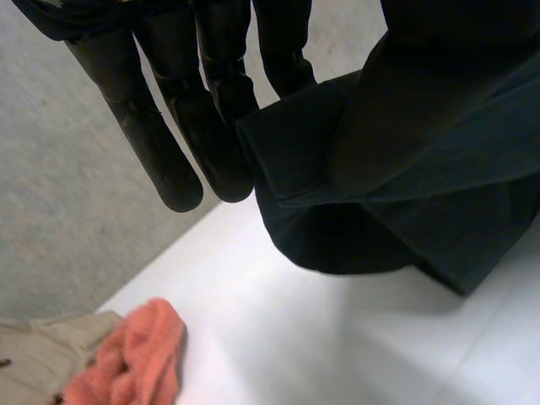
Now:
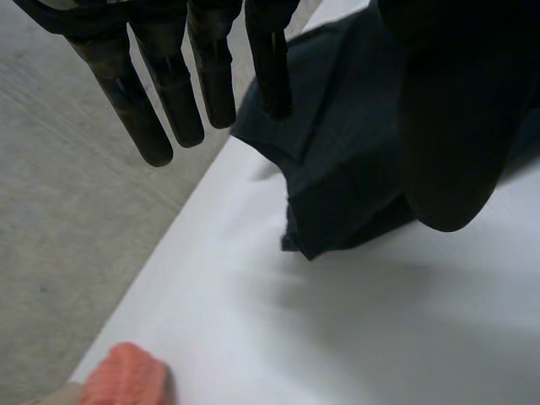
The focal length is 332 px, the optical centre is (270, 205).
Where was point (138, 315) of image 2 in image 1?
[169, 277]
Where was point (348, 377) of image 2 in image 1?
[300, 371]
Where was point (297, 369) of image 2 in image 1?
[272, 356]
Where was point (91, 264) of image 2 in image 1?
[142, 223]
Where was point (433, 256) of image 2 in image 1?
[380, 316]
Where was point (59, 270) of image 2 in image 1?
[118, 220]
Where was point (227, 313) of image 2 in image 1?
[237, 302]
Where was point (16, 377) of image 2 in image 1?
[67, 291]
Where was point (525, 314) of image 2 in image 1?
[409, 369]
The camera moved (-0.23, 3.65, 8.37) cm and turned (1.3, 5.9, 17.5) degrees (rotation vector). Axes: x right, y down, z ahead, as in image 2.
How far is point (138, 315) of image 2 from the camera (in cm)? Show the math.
Match in image 1: (169, 277)
Lens distortion: small
With the camera's turn undone = (169, 277) rotated by (-1.3, -5.9, -17.5) degrees = (159, 321)
Shift in x = 159 - 138 = 21 px
Pixels from centre = 159 - 270 = -111 px
Depth = (focal length × move right - pixels from centre × move ahead) / shift = (332 × (-0.23) - (-111) × 8.37) / 21 = (-76.36 - (-929.07)) / 21 = 852.71 / 21 = 40.6 cm
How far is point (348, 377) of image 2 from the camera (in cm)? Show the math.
Match in image 1: (300, 371)
Lens distortion: small
With the camera's turn undone = (300, 371) rotated by (-1.3, -5.9, -17.5) degrees = (316, 367)
Shift in x = 316 - 348 = -32 px
Pixels from centre = 316 - 270 = 46 px
Depth = (focal length × move right - pixels from centre × move ahead) / shift = (332 × (-0.23) - 46 × 8.37) / (-32) = (-76.36 - 385.02) / (-32) = -461.38 / (-32) = 14.4 cm
